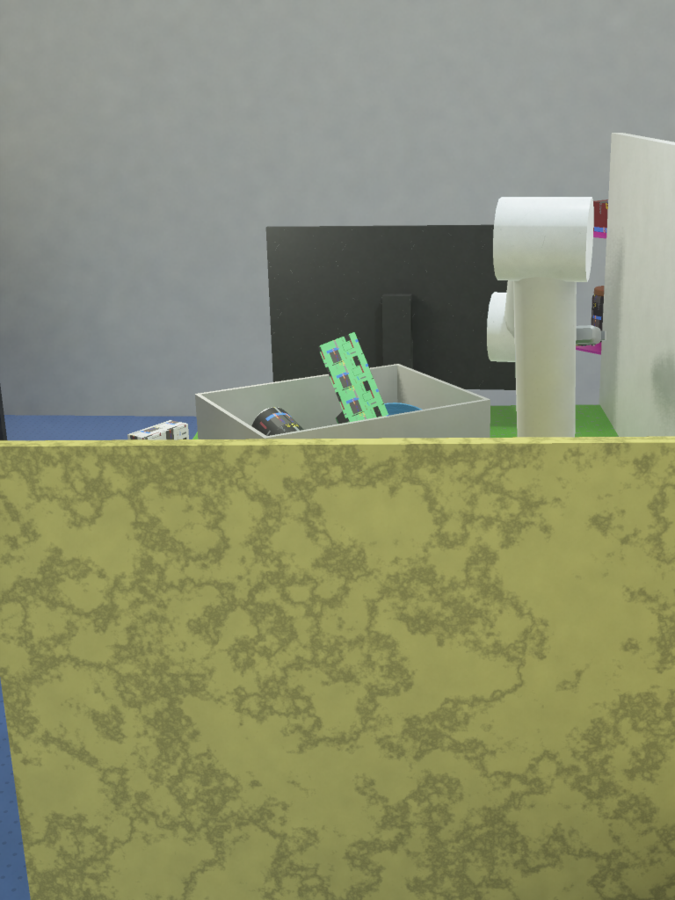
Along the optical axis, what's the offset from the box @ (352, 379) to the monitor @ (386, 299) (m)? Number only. 0.36
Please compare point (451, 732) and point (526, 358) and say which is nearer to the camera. point (451, 732)
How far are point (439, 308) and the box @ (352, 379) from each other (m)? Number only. 0.44
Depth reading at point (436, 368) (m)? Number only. 2.16
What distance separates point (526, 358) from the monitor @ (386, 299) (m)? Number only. 0.74
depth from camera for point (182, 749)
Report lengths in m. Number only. 1.23
